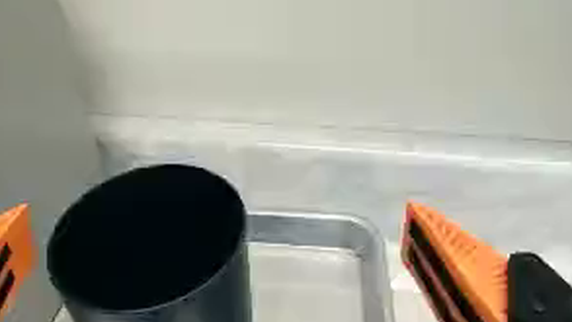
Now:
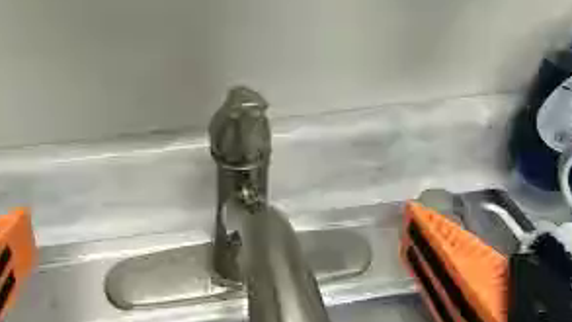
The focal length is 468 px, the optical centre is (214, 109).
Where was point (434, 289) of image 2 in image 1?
on the gripper
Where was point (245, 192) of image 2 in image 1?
out of view
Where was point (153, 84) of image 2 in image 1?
out of view
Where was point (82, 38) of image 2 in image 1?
out of view
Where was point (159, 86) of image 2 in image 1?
out of view
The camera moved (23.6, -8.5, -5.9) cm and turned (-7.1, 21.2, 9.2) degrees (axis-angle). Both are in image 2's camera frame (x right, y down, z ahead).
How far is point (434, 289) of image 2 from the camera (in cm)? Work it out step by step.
Same point in image 1: it moves with the camera, so can't triangulate
Depth by eye ≈ 15.6 cm
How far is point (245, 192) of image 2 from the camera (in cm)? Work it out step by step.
Same point in image 1: out of view, so can't triangulate
Depth by eye ≈ 36.5 cm
